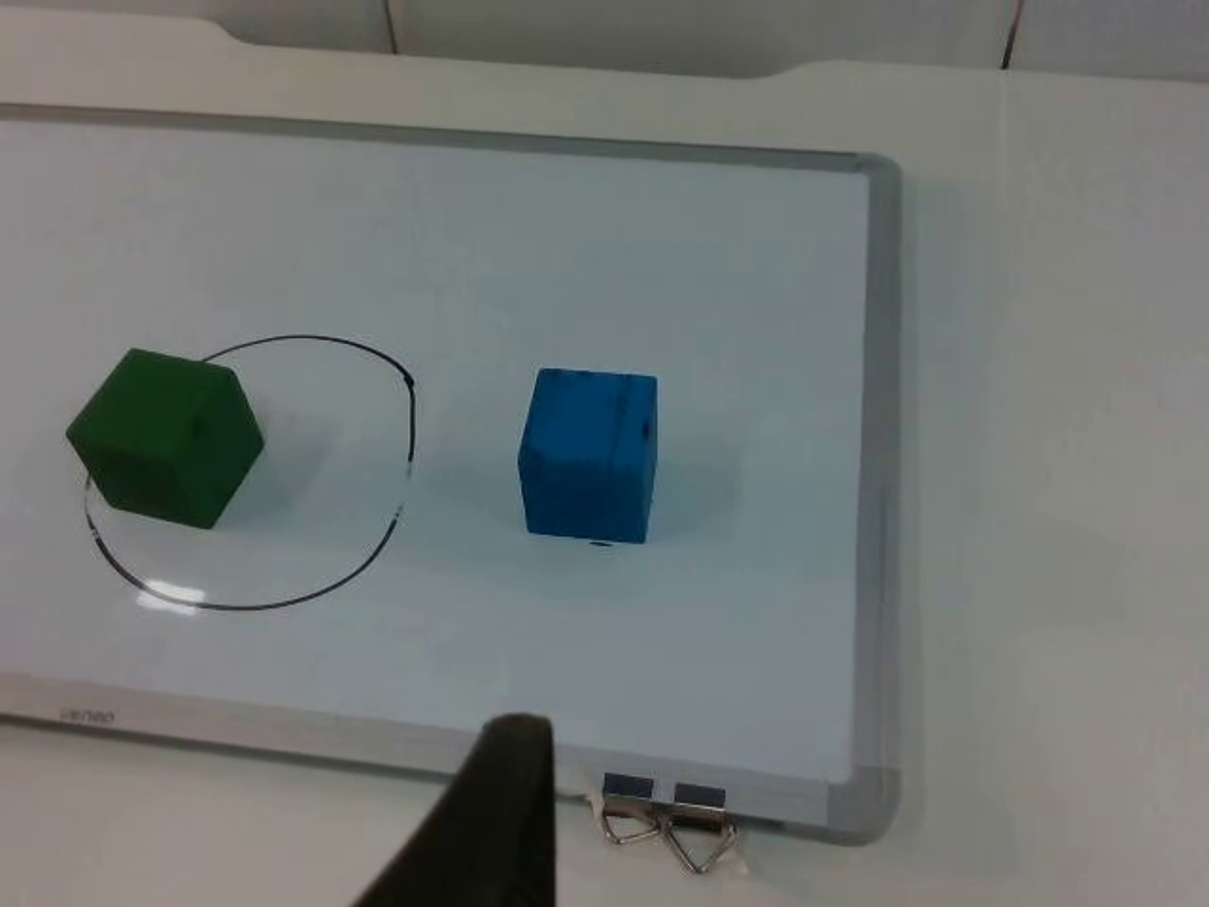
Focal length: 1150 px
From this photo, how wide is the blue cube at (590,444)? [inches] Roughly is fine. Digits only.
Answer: 2
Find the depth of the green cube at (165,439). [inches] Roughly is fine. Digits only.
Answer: 18
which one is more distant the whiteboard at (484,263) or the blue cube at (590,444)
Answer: whiteboard
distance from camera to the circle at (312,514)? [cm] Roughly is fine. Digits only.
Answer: 49
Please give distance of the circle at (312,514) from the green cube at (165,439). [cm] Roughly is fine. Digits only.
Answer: 7
